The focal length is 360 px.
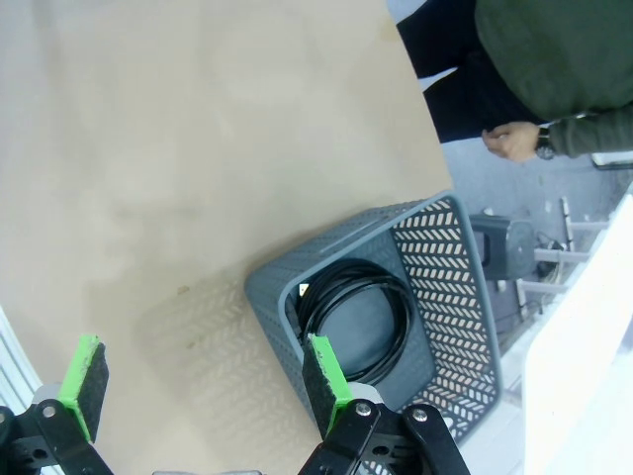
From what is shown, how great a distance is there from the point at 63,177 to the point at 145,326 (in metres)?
0.190

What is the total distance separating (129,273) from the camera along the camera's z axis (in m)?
0.359

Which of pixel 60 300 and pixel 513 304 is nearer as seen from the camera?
pixel 60 300

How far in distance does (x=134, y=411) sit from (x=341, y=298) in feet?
0.911

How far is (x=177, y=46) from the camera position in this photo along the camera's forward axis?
368 millimetres

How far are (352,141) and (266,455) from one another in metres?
0.363

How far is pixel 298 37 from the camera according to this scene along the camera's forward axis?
0.369 metres

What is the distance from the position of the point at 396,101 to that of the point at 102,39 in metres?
0.357

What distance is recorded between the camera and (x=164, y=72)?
367 millimetres

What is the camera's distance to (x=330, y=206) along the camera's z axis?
14.49 inches

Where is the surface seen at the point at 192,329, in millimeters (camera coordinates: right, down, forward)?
(-126, 86, 365)

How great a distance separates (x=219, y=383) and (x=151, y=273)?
0.457 ft

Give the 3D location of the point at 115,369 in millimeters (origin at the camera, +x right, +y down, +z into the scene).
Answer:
(-225, 139, 357)

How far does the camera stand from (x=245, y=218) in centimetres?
36.7

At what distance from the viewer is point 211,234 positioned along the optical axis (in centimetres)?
36.6

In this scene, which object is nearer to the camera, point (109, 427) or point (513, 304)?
point (109, 427)

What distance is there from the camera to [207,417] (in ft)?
1.194

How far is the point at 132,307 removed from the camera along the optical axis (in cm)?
35.9

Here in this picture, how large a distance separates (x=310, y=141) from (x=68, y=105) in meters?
0.281

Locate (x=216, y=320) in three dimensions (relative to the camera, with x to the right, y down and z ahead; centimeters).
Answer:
(-10.0, 7.5, 36.5)

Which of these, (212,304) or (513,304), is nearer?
(212,304)
